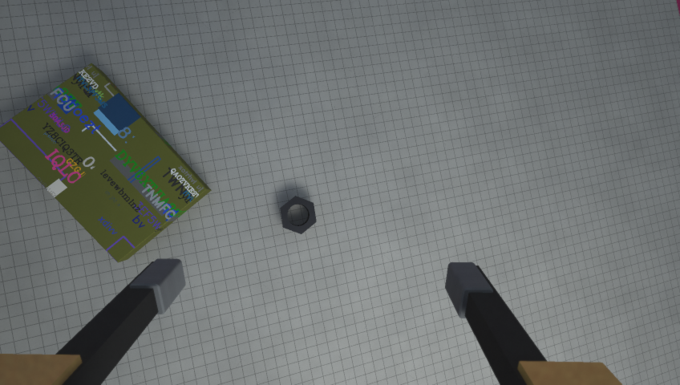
From this vantage point, how far off is the nut at (310, 215) in m?
0.37 m
Tell me how far into the scene the box at (103, 162) sits, measured from the camera. In m, please.
0.33 m
Determine whether the point at (57, 50) is located at a distance greater than 0.6 m from the camera. Answer yes or no.
No
Using depth, how far is the point at (16, 26) from the nut at (310, 215) in m?
0.37 m
Determine the distance from the box at (103, 162) to the point at (667, 297). In m, please.
0.76 m
